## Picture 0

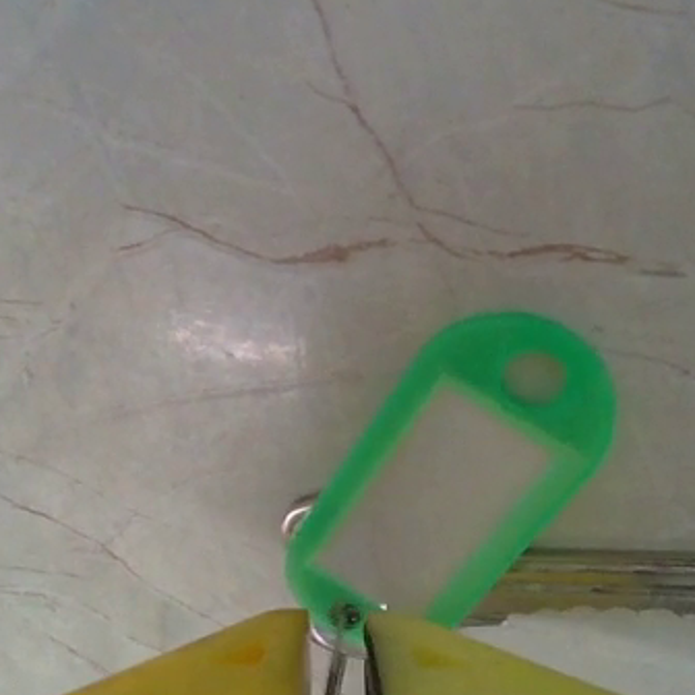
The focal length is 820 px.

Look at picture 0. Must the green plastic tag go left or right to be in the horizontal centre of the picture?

Left.

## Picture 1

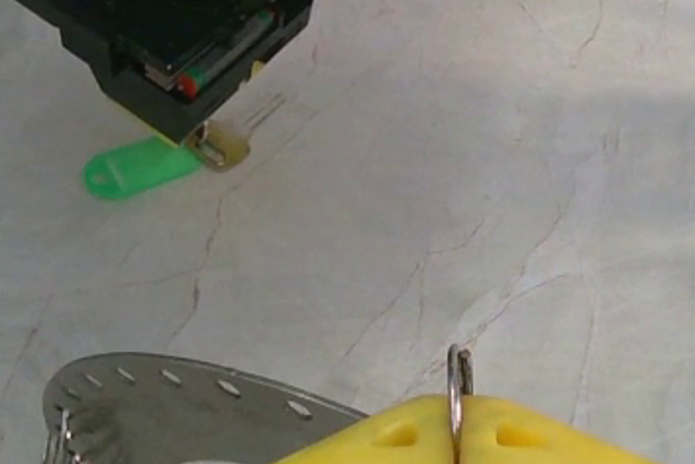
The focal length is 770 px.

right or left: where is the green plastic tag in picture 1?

Left.

